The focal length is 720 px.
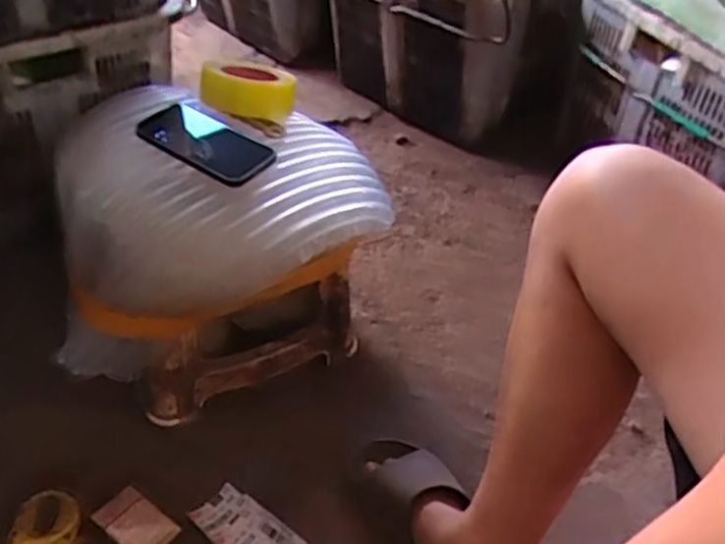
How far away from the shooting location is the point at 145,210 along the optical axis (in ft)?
2.666

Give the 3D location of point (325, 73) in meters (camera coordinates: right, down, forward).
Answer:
(-0.083, -0.448, 1.627)

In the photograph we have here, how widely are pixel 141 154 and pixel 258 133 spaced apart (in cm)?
13.9

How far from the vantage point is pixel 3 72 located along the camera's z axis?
0.956m

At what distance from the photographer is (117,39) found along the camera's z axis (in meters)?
1.017

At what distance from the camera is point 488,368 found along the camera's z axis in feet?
3.507

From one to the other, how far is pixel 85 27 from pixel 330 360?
1.917 ft

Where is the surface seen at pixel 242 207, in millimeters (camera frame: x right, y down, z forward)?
(-133, -71, 800)

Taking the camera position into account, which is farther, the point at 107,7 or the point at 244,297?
the point at 107,7

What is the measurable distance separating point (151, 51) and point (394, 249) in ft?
1.674

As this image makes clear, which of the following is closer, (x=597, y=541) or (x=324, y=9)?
(x=597, y=541)

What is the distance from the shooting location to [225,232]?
32.24 inches

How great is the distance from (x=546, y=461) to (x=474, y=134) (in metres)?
1.226

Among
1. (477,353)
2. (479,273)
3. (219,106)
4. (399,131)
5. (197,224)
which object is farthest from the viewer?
(399,131)

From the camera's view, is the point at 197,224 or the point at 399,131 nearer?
the point at 197,224

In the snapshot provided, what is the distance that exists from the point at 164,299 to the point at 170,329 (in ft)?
0.138

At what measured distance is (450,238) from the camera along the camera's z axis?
1.309m

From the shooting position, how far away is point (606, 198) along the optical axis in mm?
612

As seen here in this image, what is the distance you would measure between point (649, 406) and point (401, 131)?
0.806 m

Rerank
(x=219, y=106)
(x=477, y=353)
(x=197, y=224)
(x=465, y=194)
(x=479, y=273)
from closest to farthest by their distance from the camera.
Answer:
(x=197, y=224), (x=219, y=106), (x=477, y=353), (x=479, y=273), (x=465, y=194)

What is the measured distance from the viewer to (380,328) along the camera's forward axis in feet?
3.710

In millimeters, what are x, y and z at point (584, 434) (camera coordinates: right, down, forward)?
(211, 155, 690)

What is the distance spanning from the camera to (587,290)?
2.057 feet
